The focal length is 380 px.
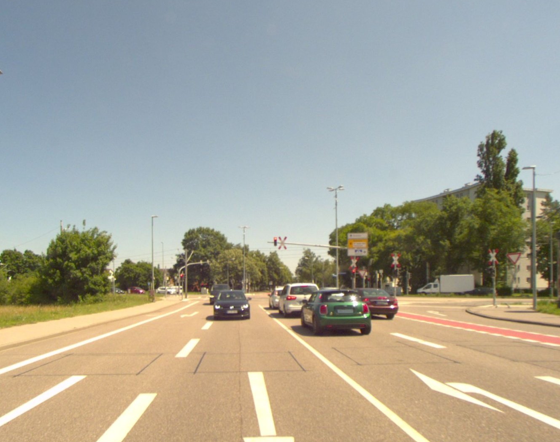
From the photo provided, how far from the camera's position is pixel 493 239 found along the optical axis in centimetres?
6101

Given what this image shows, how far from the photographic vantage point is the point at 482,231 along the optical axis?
63.0 metres

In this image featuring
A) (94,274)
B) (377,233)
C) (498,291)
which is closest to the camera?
(94,274)

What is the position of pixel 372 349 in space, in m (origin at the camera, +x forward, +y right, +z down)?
(9.68, 2.32, 3.29)

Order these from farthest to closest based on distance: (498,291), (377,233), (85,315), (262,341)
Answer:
(377,233)
(498,291)
(85,315)
(262,341)

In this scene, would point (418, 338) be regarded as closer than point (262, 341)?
No

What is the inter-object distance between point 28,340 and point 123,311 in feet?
49.4

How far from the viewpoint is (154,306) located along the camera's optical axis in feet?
99.2

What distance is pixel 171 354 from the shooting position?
8.86 m

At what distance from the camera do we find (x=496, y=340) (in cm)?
1161

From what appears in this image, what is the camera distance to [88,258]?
46.9m

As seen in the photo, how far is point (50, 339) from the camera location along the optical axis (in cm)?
1127

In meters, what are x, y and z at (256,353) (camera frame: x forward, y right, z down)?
(9.06, -0.60, 3.26)

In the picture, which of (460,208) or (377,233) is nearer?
(460,208)

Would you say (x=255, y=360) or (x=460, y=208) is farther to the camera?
(x=460, y=208)

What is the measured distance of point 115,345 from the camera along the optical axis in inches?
414

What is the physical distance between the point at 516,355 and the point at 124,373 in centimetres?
877

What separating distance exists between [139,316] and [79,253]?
31.8 meters

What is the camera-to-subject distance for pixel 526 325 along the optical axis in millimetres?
17784

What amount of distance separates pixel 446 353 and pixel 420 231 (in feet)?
210

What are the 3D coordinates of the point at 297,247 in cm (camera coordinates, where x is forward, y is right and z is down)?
(3676, 143, 267)

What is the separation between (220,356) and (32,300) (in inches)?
1972

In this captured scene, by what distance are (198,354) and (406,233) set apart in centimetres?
6327
